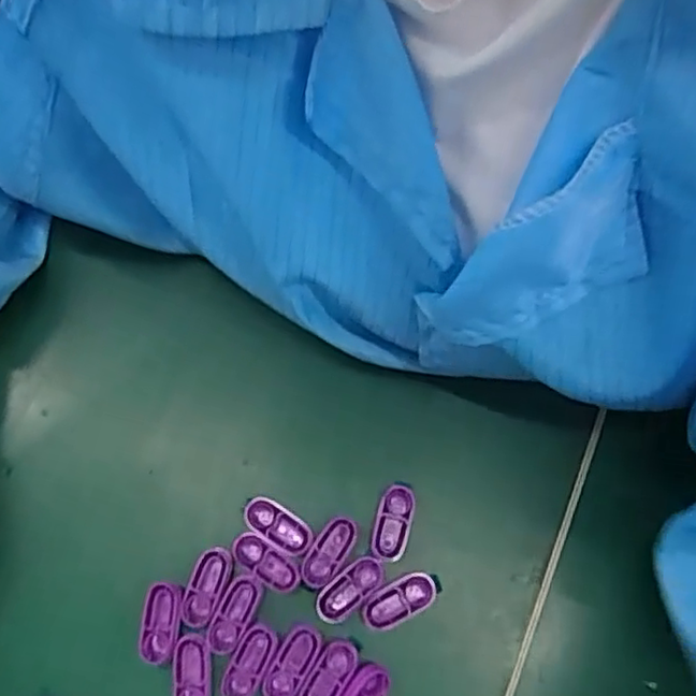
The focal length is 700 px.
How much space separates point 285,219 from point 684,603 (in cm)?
20.3

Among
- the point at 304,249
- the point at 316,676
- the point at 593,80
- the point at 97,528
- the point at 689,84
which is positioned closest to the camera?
the point at 689,84

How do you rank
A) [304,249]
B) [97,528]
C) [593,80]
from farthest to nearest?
[97,528]
[304,249]
[593,80]

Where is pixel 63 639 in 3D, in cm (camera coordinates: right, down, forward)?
(-12.6, 13.0, 31.2)

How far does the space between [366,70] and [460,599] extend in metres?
0.23

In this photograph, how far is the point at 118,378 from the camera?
35.8 cm

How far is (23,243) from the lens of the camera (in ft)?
1.21

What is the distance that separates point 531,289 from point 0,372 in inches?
10.46

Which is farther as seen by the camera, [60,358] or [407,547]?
[60,358]

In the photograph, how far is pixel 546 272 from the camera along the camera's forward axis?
235 millimetres

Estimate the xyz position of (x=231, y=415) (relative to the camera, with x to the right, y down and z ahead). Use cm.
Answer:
(-5.8, 3.3, 34.9)

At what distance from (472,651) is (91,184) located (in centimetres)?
27.2

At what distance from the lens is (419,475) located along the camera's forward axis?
13.13 inches

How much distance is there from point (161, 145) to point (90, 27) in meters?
0.05

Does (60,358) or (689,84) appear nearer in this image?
(689,84)

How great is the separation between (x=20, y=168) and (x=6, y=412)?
0.400 ft

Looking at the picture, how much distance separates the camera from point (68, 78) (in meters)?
0.26

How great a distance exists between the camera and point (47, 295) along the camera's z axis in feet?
1.21

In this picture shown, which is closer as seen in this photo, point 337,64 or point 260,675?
point 337,64

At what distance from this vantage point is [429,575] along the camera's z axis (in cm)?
31.8

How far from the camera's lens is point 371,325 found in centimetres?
29.5

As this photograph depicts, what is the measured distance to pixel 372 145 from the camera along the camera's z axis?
0.799 ft

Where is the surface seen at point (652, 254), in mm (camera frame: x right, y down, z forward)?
(100, -31, 231)
